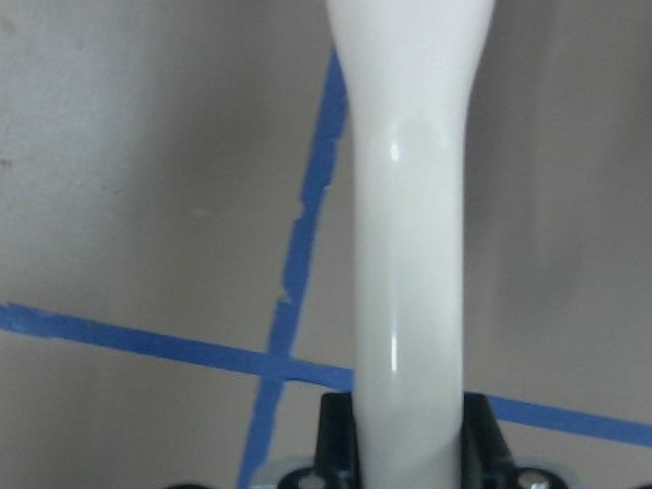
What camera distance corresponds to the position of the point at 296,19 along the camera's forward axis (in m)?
0.222

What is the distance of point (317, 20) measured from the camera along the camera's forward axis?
8.73 inches

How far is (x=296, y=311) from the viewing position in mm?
249

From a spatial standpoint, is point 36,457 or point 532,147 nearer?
point 532,147

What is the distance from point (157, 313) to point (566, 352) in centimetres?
15.8

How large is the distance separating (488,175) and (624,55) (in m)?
0.060

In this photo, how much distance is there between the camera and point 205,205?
239mm

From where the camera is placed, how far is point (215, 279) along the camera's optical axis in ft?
0.810

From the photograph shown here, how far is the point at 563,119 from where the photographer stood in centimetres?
23.0

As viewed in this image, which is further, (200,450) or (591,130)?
(200,450)

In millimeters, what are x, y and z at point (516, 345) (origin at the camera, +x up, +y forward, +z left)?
(-39, 253, -74)

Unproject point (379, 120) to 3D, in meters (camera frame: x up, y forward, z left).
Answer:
(0.024, 0.131, -0.011)

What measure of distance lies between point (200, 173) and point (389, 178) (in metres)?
0.120

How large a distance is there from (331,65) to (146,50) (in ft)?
0.202

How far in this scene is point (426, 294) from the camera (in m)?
0.131

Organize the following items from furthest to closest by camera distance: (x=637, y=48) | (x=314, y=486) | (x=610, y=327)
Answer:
(x=610, y=327) → (x=637, y=48) → (x=314, y=486)

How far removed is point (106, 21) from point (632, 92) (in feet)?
0.587

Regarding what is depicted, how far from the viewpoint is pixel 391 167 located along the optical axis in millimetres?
131

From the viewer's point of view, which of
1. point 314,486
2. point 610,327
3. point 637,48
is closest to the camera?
point 314,486

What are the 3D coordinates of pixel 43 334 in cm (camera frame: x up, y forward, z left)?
(-3.4, 25.4, 10.7)

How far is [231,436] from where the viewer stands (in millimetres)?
265

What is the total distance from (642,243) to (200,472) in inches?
7.71

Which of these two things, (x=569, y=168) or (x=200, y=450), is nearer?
(x=569, y=168)
